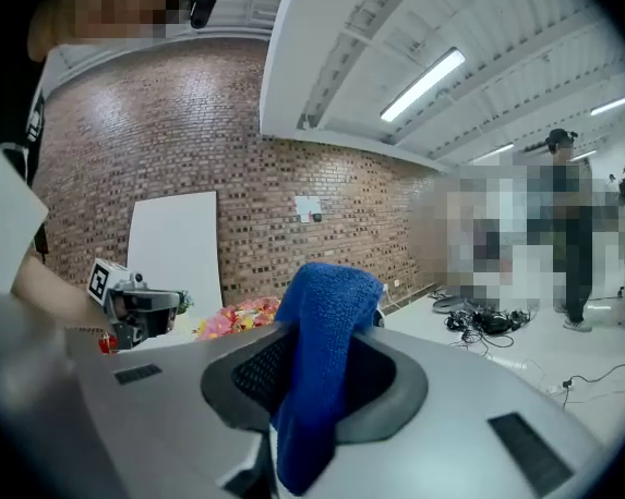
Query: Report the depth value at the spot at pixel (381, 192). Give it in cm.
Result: 227.5 centimeters
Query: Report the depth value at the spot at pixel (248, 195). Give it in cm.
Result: 162.9 centimeters
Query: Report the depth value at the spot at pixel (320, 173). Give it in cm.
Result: 194.7 centimeters
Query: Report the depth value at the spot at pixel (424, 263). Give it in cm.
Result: 249.3 centimeters
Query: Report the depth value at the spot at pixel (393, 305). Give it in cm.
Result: 215.4 centimeters
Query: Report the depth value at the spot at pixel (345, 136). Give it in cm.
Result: 214.2 centimeters
